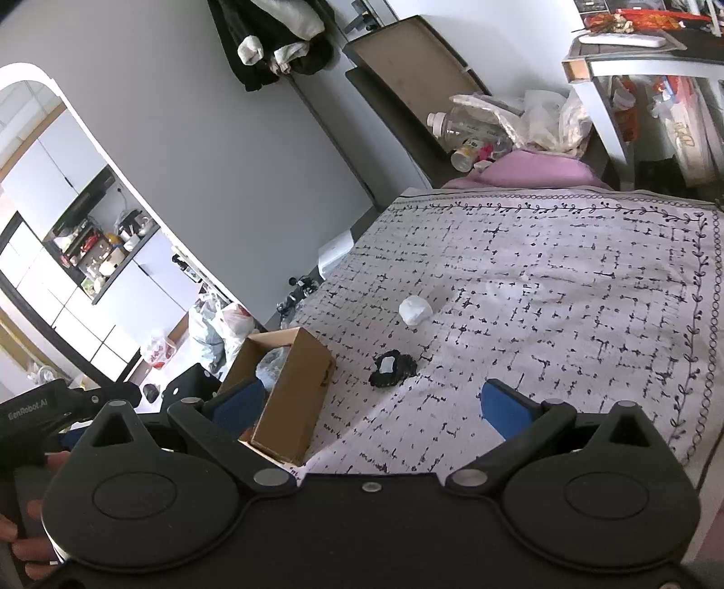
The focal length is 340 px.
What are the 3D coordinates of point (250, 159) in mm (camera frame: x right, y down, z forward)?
(-563, -648, 1405)

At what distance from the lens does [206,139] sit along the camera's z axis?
1.253 metres

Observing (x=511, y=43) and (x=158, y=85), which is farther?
(x=158, y=85)

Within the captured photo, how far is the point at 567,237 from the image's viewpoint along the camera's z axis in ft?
1.418

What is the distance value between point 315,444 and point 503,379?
11.10 inches

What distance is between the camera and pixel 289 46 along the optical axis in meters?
0.978

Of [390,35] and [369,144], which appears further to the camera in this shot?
[369,144]

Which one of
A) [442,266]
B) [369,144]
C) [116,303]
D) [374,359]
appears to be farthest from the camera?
[116,303]

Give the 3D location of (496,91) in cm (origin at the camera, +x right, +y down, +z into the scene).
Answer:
(40.1, -66.5, 88.3)

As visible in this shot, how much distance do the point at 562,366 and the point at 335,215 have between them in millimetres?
1572

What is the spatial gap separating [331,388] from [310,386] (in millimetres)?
43

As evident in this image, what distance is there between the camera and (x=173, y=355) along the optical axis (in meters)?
2.212

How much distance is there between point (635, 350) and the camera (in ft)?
0.915

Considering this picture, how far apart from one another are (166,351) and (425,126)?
235.9 cm

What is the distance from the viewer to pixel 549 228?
0.466 m

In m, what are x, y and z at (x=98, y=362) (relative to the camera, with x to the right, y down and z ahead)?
(-2.556, 0.591, 2.368)

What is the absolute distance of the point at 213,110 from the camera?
1.231 m

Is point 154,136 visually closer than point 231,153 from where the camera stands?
Yes

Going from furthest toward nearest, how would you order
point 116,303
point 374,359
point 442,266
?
point 116,303 > point 442,266 > point 374,359

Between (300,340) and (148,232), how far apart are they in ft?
7.736

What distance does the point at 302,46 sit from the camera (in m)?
1.003

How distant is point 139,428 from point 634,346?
40.5cm

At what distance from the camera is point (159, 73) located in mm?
1009
